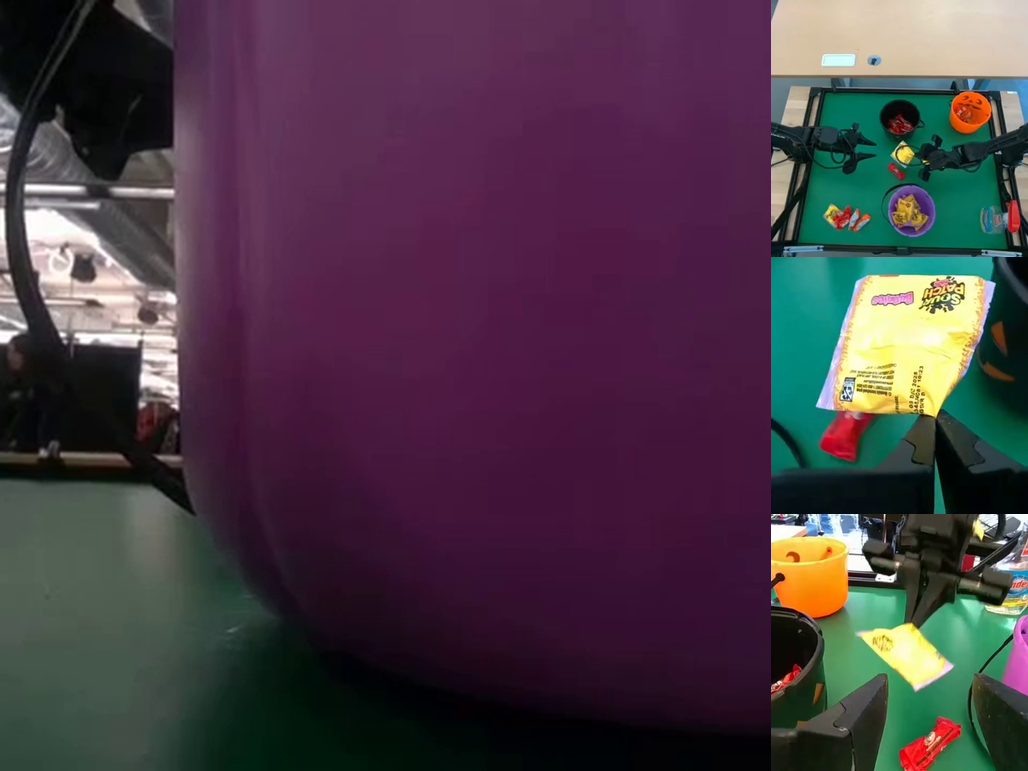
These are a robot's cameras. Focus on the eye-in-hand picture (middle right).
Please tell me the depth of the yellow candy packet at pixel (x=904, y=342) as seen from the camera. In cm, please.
11 cm

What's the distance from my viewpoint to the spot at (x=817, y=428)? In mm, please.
240 mm

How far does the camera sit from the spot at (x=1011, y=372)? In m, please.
0.19 m

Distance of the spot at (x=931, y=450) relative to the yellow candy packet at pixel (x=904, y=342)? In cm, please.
6 cm

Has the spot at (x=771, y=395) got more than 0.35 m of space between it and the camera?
no

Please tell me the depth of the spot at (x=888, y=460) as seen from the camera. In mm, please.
64 mm

